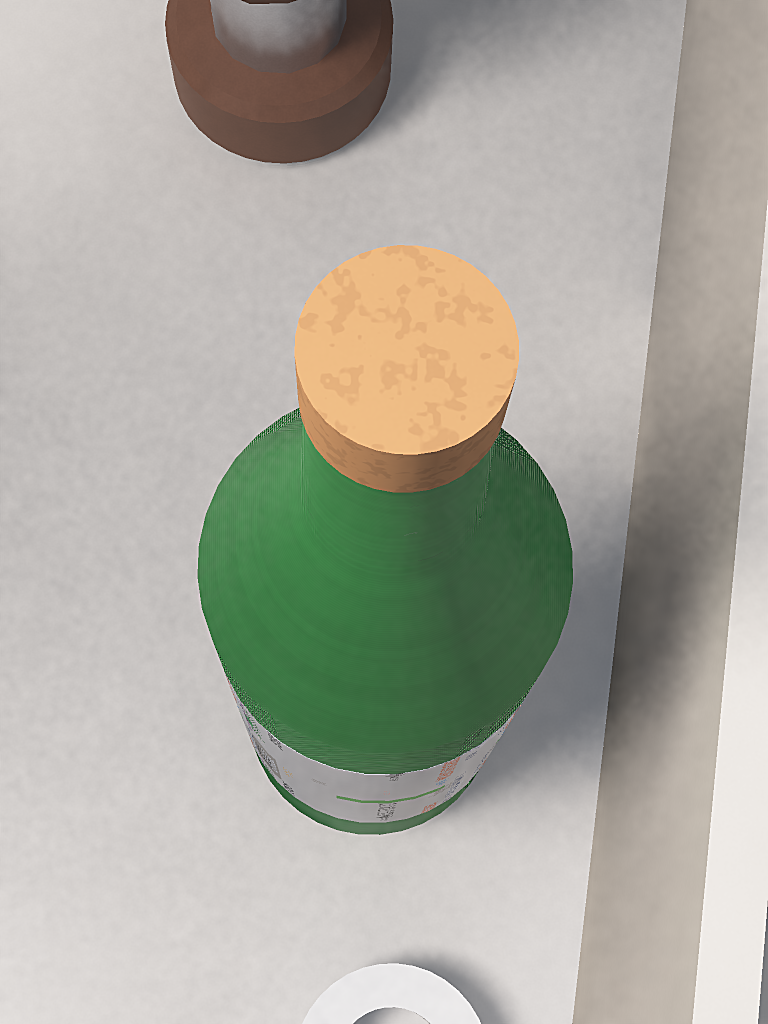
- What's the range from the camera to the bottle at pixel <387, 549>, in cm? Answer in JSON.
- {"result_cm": 25.4}
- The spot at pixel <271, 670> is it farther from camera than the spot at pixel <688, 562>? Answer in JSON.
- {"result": false}
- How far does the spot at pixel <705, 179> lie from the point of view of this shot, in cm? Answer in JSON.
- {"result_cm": 46.6}
